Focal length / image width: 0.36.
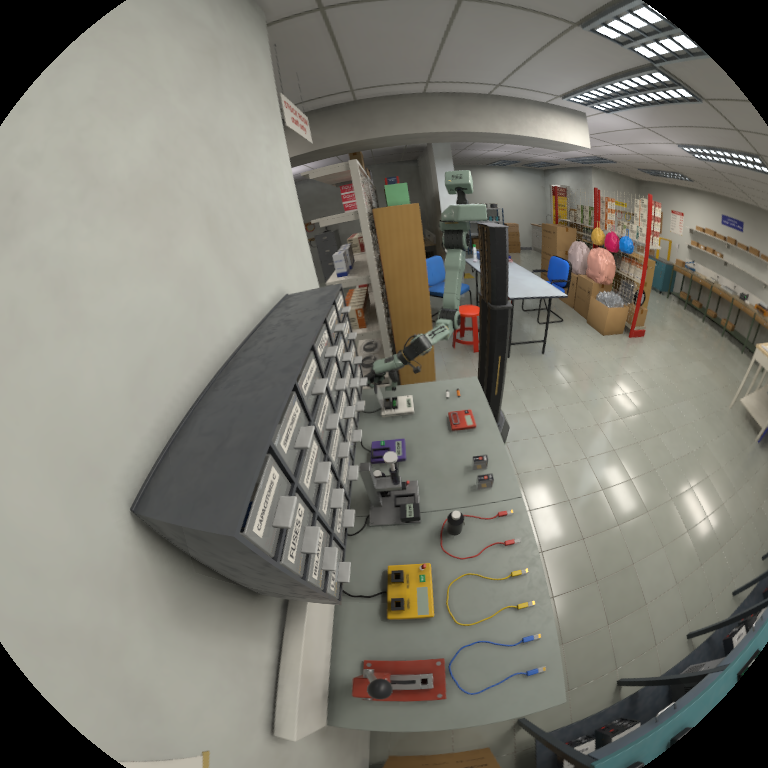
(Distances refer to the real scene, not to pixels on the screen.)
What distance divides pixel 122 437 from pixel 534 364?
3.166m

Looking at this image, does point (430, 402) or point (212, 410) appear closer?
point (212, 410)

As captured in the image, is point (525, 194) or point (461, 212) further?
point (525, 194)

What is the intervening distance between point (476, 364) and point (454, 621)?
262.9cm

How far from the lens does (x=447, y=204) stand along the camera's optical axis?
3.588 meters

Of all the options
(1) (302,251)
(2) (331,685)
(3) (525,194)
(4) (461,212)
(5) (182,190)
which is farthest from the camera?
(3) (525,194)

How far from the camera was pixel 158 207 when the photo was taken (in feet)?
0.846

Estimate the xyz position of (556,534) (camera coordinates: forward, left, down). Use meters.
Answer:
(1.316, -1.065, 0.929)

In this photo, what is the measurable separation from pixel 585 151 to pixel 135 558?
20.756ft

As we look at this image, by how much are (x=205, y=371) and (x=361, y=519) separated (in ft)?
2.173

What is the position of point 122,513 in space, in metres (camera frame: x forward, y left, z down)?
(0.190, 0.294, 0.146)

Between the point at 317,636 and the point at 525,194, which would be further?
the point at 525,194

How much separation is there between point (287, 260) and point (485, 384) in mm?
1336

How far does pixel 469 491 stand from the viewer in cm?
83.9

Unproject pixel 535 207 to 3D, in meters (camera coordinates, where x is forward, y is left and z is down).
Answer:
(6.652, -4.777, -5.565)

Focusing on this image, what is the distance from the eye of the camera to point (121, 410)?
0.221 metres

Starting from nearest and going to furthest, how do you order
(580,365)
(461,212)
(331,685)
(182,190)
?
(182,190)
(331,685)
(461,212)
(580,365)

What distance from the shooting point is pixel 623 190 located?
3.972m

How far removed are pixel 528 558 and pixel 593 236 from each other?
175.27 inches

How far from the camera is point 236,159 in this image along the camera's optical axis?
1.450 ft

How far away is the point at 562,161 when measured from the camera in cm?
408.5

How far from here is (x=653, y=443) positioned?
1555 mm

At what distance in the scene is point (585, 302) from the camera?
3292 millimetres
